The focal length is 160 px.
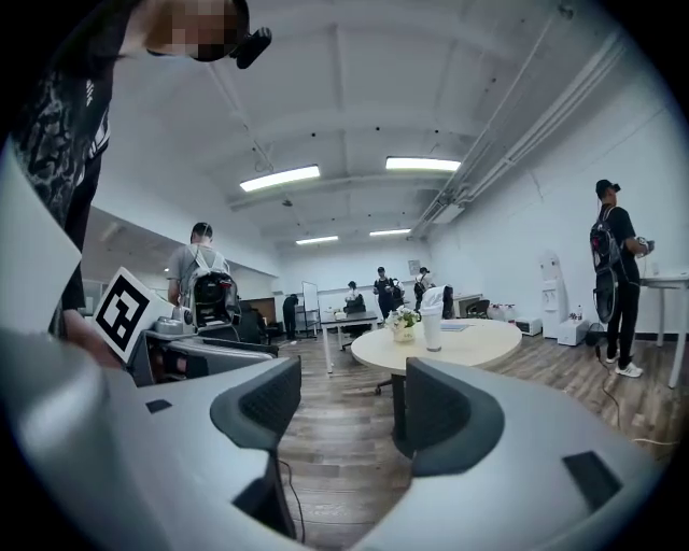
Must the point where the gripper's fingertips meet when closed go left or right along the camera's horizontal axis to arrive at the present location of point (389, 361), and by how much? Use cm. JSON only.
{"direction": "right", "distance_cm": 18.8}

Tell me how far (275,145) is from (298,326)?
190.33 inches

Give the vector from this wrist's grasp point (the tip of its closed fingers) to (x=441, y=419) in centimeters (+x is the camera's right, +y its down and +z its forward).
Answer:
(5.0, 1.1, -5.2)

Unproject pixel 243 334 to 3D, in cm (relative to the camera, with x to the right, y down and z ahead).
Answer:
(-151.6, 81.6, 208.2)

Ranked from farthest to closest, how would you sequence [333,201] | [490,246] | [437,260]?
1. [437,260]
2. [333,201]
3. [490,246]

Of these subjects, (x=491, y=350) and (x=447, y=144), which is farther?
(x=447, y=144)

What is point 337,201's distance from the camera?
4035mm

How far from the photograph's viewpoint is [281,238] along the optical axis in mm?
5191

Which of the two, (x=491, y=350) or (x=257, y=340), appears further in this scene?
(x=257, y=340)

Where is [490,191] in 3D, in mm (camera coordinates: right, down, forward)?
(3132, -1921, 2629)

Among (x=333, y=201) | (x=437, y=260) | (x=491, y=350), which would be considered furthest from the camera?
(x=437, y=260)

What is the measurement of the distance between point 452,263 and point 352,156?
4117 mm

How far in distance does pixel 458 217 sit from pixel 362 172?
2.994 metres

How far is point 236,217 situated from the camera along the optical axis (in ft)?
11.951

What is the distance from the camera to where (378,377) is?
6.513 ft

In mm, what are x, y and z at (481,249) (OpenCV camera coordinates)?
(3225, -706, 3238)

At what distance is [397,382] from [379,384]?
0.811m

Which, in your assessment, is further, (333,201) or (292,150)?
(333,201)

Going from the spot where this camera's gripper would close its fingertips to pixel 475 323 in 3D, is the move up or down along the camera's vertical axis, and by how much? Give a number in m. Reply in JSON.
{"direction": "down", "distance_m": 0.265}

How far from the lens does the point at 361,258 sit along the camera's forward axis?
6.004 metres

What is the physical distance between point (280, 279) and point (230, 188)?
12.055 feet

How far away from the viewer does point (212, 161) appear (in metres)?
2.177

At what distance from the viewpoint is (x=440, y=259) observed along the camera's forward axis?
17.128 ft

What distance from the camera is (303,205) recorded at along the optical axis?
13.108 feet

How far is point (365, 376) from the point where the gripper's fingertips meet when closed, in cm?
238.1

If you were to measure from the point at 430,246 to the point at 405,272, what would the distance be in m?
1.453

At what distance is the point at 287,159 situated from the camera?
8.674 ft
